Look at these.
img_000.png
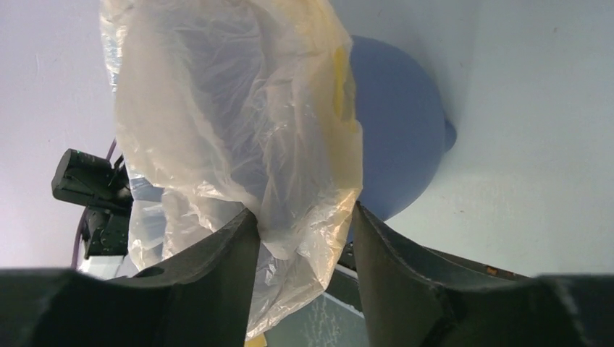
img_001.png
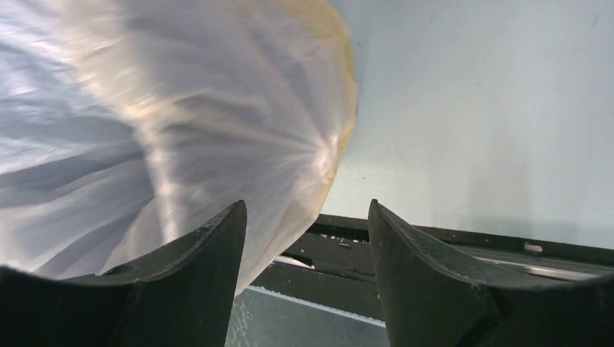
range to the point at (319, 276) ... 46 centimetres
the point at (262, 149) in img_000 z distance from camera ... 14 centimetres
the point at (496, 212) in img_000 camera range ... 31 centimetres
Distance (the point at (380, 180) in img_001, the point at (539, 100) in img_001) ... 17 centimetres
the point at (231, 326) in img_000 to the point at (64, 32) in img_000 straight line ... 91 centimetres
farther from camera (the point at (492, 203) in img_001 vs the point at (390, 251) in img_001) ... The point at (492, 203) in img_001
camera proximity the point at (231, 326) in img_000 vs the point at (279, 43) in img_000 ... The point at (231, 326) in img_000
